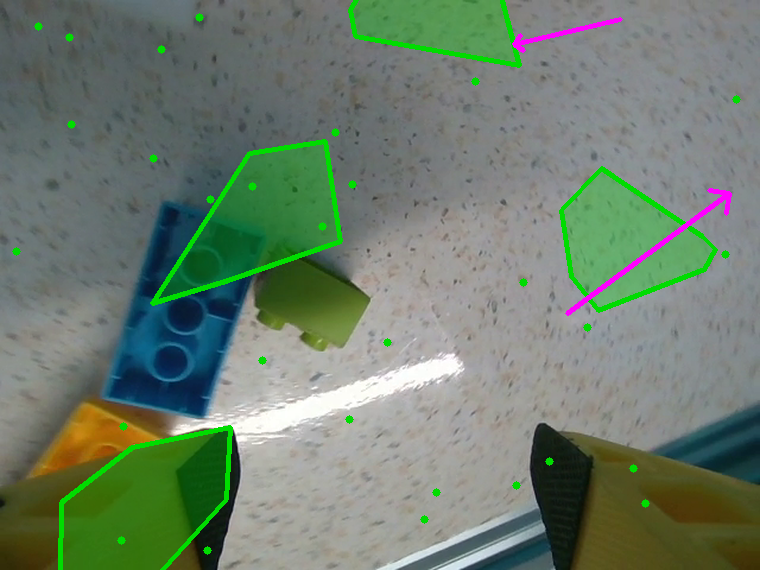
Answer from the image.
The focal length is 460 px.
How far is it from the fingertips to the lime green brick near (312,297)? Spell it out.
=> Sixty-three millimetres
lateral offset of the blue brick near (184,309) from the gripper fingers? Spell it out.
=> Left: sixty-four millimetres
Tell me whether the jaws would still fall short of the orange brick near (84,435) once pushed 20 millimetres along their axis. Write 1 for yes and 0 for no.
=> 1
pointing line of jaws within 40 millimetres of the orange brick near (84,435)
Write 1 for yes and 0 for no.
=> 0
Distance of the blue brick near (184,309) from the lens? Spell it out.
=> One hundred forty-four millimetres
